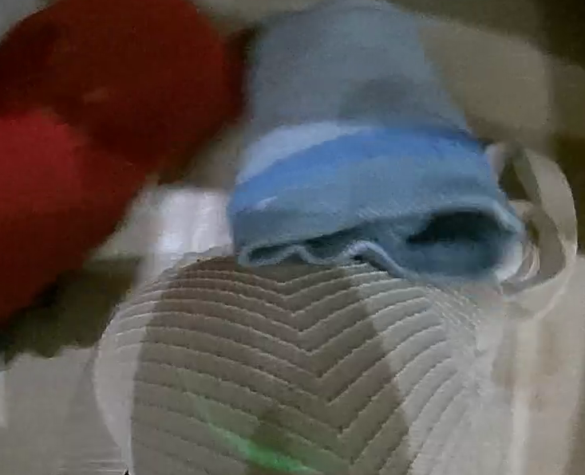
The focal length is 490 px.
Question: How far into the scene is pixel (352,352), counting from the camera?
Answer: 8.6 centimeters.

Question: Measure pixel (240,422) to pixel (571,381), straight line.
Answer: 14.2 centimeters.

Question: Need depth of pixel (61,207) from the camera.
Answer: 11.4 centimeters.

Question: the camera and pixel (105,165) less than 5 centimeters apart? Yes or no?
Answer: No.

